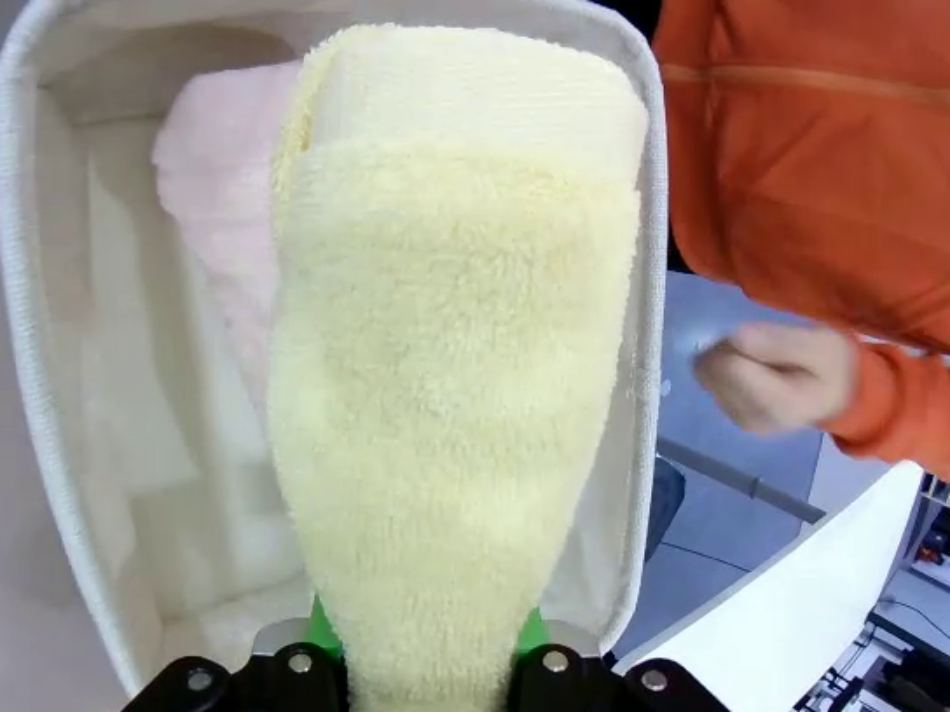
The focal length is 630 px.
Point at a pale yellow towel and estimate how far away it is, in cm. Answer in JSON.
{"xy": [453, 384], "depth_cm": 10.5}
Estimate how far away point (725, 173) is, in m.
0.429
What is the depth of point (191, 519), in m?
0.288
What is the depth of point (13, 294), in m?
0.121
